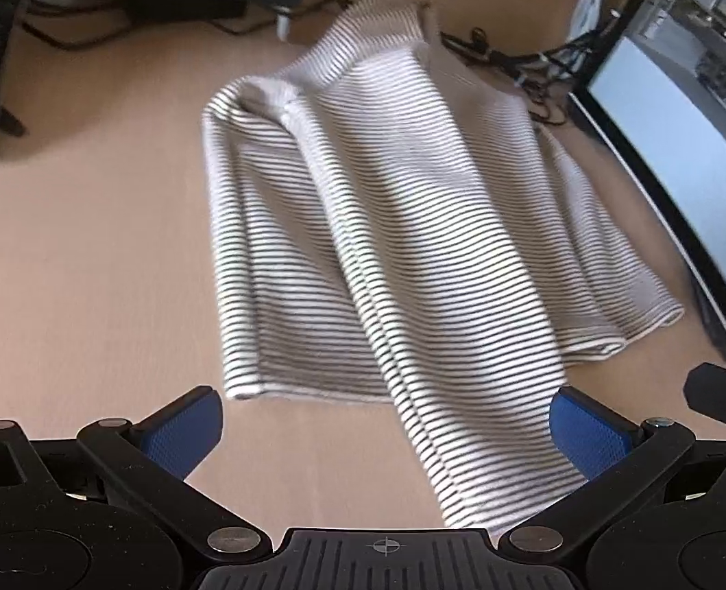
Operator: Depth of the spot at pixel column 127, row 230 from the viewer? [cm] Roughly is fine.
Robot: 24 centimeters.
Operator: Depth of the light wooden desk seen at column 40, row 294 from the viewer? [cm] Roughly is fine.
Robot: 20 centimeters.
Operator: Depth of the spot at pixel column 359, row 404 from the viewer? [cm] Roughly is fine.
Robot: 23 centimeters.
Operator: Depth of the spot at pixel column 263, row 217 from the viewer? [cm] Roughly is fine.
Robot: 26 centimeters.
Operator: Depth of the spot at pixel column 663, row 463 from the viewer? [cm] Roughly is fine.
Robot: 8 centimeters.
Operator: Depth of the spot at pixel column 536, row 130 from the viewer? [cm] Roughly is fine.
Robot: 44 centimeters.
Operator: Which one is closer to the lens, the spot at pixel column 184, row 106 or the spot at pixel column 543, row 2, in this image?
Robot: The spot at pixel column 184, row 106.
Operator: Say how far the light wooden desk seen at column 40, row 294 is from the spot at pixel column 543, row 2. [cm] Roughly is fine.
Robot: 57 centimeters.
